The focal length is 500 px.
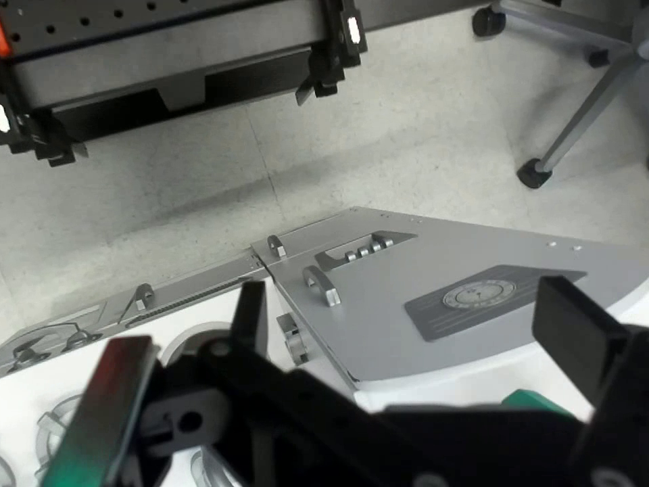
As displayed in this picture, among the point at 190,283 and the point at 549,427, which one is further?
the point at 190,283

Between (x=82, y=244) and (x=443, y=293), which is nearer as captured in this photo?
(x=443, y=293)

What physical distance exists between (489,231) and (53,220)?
92.9 cm

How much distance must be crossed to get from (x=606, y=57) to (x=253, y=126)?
0.924 metres

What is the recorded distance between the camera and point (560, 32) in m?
1.194

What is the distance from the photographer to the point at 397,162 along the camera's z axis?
122.7 cm

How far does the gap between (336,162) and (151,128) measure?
431 millimetres

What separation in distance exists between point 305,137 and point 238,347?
109.8 cm

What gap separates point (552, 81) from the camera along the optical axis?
1291 millimetres

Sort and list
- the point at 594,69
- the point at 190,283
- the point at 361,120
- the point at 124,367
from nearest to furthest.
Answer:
the point at 124,367, the point at 190,283, the point at 361,120, the point at 594,69

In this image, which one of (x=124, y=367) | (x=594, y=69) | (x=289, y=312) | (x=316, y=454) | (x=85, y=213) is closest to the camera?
(x=316, y=454)

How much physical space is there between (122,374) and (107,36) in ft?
1.181

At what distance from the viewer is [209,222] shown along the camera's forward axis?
114.9 cm

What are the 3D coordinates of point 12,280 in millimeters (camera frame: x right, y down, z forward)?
(-682, 81, 1072)

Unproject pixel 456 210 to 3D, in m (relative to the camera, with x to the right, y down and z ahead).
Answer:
(0.336, -0.085, 1.271)

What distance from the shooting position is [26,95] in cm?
38.0

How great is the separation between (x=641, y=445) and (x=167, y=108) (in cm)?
112.8

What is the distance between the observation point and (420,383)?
0.317 meters

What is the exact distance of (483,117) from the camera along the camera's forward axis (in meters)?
1.262

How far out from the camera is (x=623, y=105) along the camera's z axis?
4.408ft

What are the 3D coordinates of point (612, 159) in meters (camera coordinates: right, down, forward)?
(0.774, -0.225, 1.354)

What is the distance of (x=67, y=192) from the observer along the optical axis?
1.076m

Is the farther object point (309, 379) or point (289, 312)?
point (289, 312)
